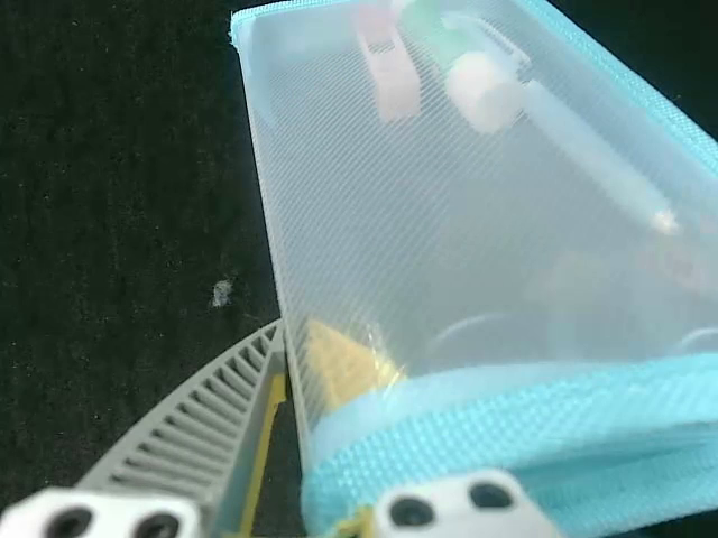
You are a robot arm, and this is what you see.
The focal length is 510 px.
Input: Quick one: depth of the spot at (232,272)?
Options: 10.4in | 4.9in | 7.1in
Output: 10.4in
Input: The spot at (100,107) is how far from the camera?
Options: 3.9in | 6.6in | 11.0in
Output: 11.0in
Input: How far from the camera would you say the spot at (407,105) is?
Options: 8.4in | 12.7in
Output: 8.4in
